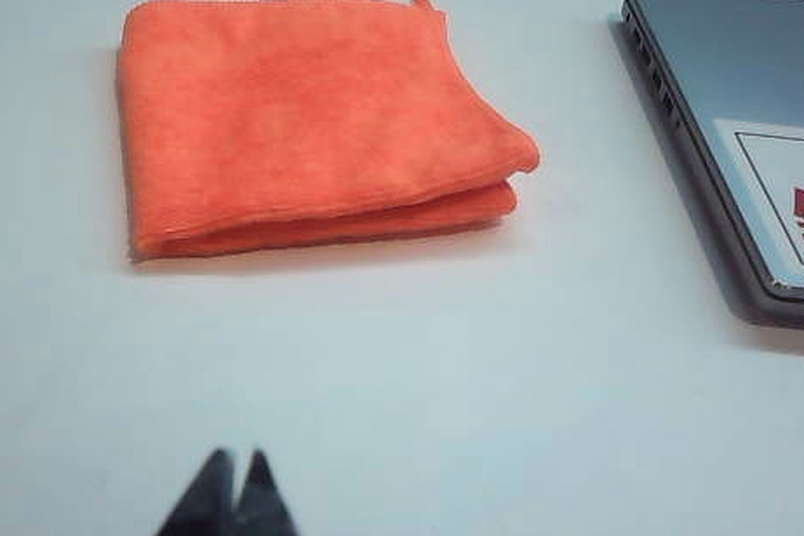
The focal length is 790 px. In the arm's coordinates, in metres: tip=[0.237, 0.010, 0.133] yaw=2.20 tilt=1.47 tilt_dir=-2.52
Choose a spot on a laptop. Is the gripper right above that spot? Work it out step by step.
Laptop: at (750, 75)
Spot straight below the gripper: below the picture
Gap right in the picture ≈ 0.211 m
Gap up in the picture ≈ 0.271 m
Picture right, in the arm's axes = (cos(yaw), sin(yaw)) = (cos(2.20), sin(2.20)) = (-0.589, 0.808)
Picture up, in the arm's axes = (-sin(yaw), cos(yaw)) = (-0.808, -0.589)
Move = gap right × picture right + gap up × picture up = 0.211 × (-0.589, 0.808) + 0.271 × (-0.808, -0.589) = (-0.343, 0.011) m
Target = tip + move = (0.237, 0.010) + (-0.343, 0.011) = (-0.106, 0.021) m
Length of the move = √((-0.343)² + 0.011²) = 0.343 m
Lined up (within 0.02 m)? 0.343 ≥ 0.02, so no
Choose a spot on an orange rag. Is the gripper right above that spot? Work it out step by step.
Orange rag: at (291, 120)
Spot straight below the gripper: below the picture
Gap right in the picture ≈ 0.001 m
Gap up in the picture ≈ 0.213 m
Picture right, in the arm's axes = (cos(yaw), sin(yaw)) = (cos(2.20), sin(2.20)) = (-0.589, 0.808)
Picture up, in the arm's axes = (-sin(yaw), cos(yaw)) = (-0.808, -0.589)
Move = gap right × picture right + gap up × picture up = 0.001 × (-0.589, 0.808) + 0.213 × (-0.808, -0.589) = (-0.173, -0.125) m
Target = tip + move = (0.237, 0.010) + (-0.173, -0.125) = (0.064, -0.115) m
Length of the move = √((-0.173)² + (-0.125)²) = 0.213 m
Lined up (within 0.02 m)? 0.213 ≥ 0.02, so no
